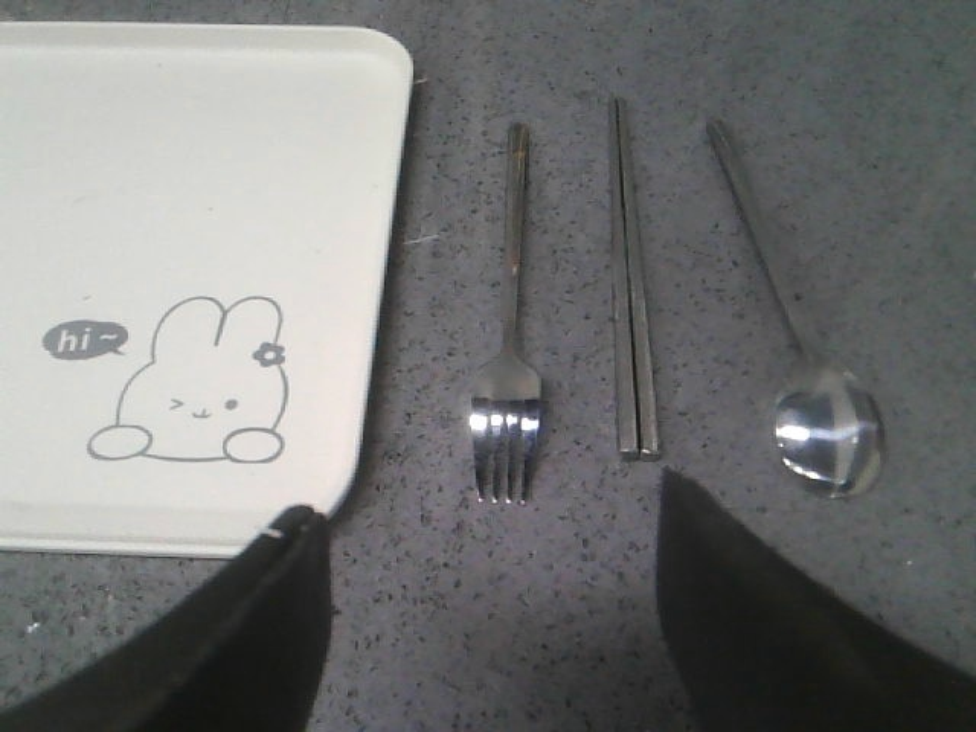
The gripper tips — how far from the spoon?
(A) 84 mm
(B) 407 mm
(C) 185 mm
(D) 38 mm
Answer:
C
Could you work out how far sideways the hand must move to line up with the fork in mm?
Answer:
right by 4 mm
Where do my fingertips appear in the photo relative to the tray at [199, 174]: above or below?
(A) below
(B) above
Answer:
A
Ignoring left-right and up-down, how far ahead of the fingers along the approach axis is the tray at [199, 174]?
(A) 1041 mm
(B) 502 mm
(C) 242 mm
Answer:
C
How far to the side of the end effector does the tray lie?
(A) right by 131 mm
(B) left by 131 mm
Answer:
B
